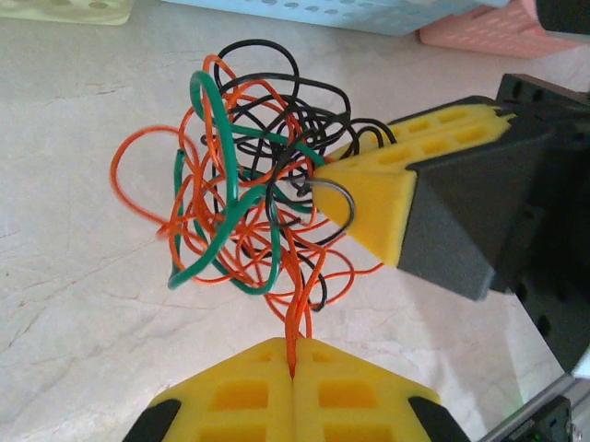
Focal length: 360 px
Q: Would the part of the blue basket at <390, 17> be in the half of this photo touching the neighbouring image if the neighbour went on the right?
A) yes B) no
A: A
Q: If the blue basket at <390, 17> must end up exactly halfway across the photo, which way does it travel, right or left?
A) left B) right
A: A
